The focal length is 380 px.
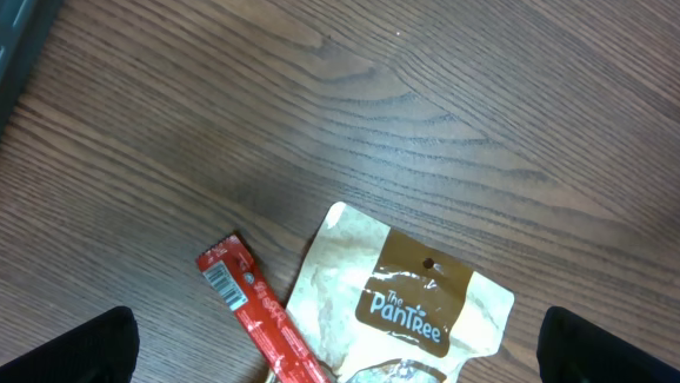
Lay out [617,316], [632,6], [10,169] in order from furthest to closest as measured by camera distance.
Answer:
[617,316] > [632,6] > [10,169]

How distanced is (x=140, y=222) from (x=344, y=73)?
6.51 inches

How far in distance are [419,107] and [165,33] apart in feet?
0.558

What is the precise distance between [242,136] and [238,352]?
0.151m

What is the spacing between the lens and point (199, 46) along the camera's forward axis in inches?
9.38

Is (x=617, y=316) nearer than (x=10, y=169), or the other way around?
(x=10, y=169)

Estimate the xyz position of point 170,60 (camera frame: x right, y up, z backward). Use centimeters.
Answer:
(-10.7, 8.2, -23.7)

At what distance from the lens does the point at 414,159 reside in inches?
10.46

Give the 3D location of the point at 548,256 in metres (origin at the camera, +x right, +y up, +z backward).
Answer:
(0.157, -0.049, -0.289)

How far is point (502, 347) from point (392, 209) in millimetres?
141

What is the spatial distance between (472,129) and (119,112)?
9.19 inches

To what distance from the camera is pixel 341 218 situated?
0.262 meters

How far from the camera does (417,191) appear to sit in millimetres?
269

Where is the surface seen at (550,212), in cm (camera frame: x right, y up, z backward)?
(15.5, -1.6, -28.4)

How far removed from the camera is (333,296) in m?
0.249

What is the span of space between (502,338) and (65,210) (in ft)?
1.056

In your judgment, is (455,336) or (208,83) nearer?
(208,83)

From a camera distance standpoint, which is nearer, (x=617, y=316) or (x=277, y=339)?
(x=277, y=339)

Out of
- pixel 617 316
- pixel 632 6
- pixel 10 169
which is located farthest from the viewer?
pixel 617 316

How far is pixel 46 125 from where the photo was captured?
232mm

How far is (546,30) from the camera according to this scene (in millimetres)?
266

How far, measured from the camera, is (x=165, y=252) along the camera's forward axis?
251mm

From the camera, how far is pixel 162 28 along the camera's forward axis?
0.234 metres
